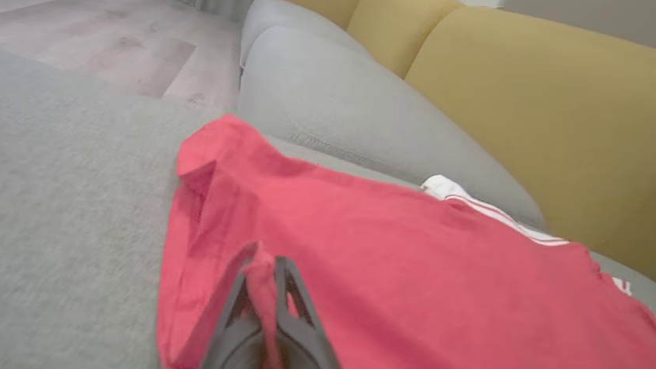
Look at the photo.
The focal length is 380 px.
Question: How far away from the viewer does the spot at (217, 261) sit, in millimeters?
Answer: 182 mm.

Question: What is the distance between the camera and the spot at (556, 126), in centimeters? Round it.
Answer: 91 cm.

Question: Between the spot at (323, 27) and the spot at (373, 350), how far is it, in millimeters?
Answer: 1846 mm.

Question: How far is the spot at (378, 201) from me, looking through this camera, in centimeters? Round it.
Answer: 33 cm.

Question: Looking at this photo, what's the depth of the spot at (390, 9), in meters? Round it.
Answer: 2.09 m.

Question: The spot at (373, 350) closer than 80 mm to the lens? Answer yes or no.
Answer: No.

